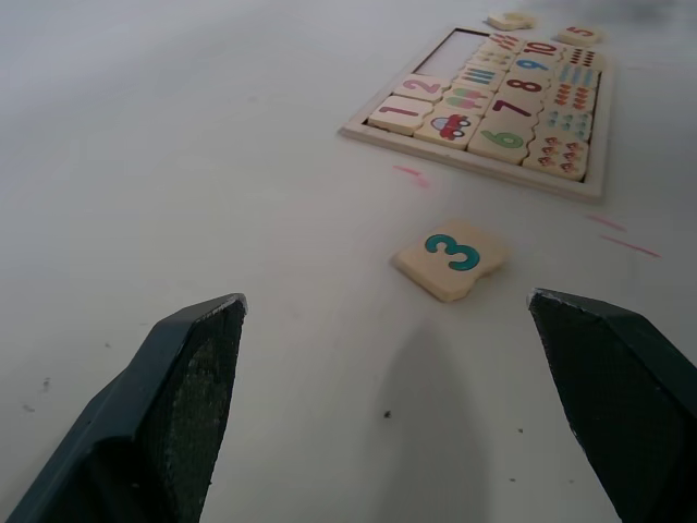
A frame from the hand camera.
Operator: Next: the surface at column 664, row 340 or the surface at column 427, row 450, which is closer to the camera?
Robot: surface at column 664, row 340
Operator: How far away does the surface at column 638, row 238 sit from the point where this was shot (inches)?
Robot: 7.0
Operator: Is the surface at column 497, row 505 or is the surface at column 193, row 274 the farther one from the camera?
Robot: surface at column 193, row 274
